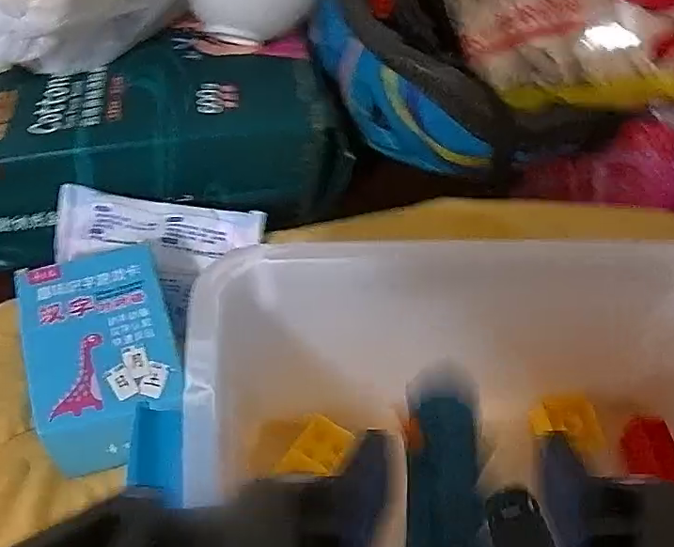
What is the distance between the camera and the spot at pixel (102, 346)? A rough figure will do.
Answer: The estimated depth of the spot at pixel (102, 346) from the camera is 0.33 meters.
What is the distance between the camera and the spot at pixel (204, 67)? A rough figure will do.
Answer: The estimated depth of the spot at pixel (204, 67) from the camera is 0.45 meters.
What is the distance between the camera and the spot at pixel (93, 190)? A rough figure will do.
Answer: The estimated depth of the spot at pixel (93, 190) from the camera is 0.41 meters.
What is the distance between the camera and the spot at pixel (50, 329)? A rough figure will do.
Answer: The estimated depth of the spot at pixel (50, 329) from the camera is 0.34 meters.
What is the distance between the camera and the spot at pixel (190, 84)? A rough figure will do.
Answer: The estimated depth of the spot at pixel (190, 84) from the camera is 0.43 meters.
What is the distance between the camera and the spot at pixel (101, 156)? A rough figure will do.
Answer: The estimated depth of the spot at pixel (101, 156) from the camera is 0.40 meters.
